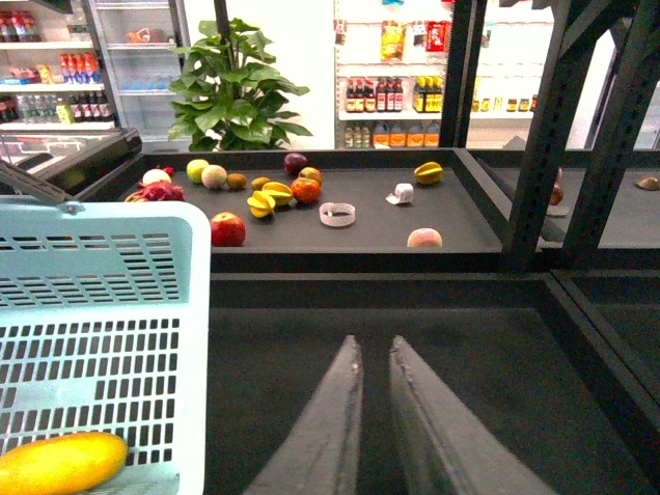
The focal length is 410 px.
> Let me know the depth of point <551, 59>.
Close to 0.64 m.
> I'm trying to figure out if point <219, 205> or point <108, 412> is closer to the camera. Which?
Looks like point <108, 412>.
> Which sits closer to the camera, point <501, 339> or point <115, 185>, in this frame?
Point <501, 339>, by the look of it.
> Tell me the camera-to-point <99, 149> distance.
I'd estimate 1.23 m.
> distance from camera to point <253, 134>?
That's 2.06 m.
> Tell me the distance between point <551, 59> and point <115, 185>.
About 1.18 m.
